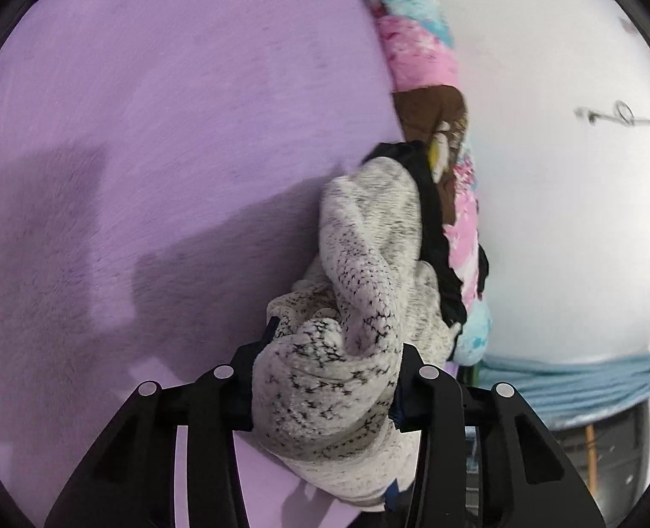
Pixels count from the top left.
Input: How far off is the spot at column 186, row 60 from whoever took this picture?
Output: Approx. 11.0 cm
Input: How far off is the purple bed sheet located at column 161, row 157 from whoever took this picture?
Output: Approx. 11.3 cm
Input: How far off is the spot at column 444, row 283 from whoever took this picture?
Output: Approx. 61.2 cm
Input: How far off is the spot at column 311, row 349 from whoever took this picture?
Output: Approx. 7.3 cm
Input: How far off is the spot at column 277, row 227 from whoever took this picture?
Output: Approx. 19.9 cm
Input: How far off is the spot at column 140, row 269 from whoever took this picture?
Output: Approx. 10.7 cm
